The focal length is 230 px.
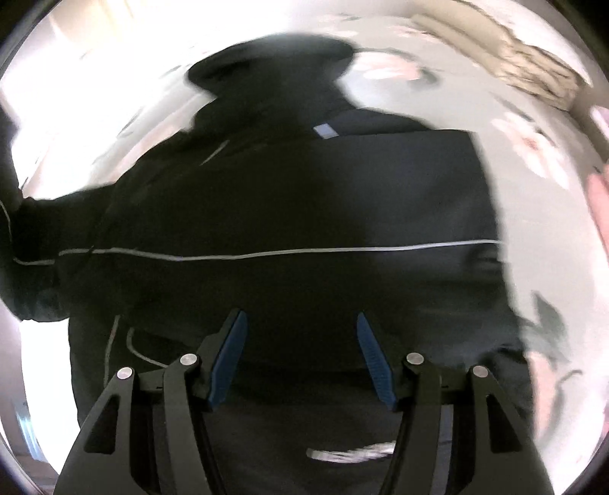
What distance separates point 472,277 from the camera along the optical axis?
5.83 inches

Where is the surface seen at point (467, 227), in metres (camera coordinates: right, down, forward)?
(0.144, -0.024, 0.170)

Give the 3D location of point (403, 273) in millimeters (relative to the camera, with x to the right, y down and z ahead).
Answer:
(72, 13, 158)

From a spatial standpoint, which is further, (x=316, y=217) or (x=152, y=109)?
(x=152, y=109)

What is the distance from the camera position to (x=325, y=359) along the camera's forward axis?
0.146 meters

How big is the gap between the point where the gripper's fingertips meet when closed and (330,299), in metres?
0.036

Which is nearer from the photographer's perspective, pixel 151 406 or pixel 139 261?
pixel 151 406

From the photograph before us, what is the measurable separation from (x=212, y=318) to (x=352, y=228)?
127 mm

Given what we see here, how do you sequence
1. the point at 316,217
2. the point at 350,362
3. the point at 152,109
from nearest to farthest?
the point at 350,362 → the point at 316,217 → the point at 152,109

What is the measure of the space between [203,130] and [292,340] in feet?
0.956

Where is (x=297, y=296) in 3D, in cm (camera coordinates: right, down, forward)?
(-0.4, 2.9, 16.4)

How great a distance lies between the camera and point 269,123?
254 millimetres

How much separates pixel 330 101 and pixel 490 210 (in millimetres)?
234

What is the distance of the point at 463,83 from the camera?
0.288 m

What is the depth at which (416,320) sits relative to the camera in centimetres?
14.4

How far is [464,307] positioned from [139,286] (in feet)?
0.911

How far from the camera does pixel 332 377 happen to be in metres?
0.141

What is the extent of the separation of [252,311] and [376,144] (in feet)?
0.618

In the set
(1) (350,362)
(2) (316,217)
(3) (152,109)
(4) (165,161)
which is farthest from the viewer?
(3) (152,109)

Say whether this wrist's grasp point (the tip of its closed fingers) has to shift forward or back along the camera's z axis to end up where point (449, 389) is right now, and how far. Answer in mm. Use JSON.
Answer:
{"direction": "back", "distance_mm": 68}

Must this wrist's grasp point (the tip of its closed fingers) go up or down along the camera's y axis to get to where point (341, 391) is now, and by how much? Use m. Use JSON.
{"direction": "down", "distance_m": 0.054}

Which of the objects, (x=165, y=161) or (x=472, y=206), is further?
(x=165, y=161)

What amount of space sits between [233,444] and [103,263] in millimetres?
230

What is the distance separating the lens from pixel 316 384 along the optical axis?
0.141m

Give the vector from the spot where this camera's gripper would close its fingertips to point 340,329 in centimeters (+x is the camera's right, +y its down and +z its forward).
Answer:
(2.4, 1.3, 2.3)

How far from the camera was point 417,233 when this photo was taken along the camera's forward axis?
6.68 inches

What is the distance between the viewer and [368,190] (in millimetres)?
186
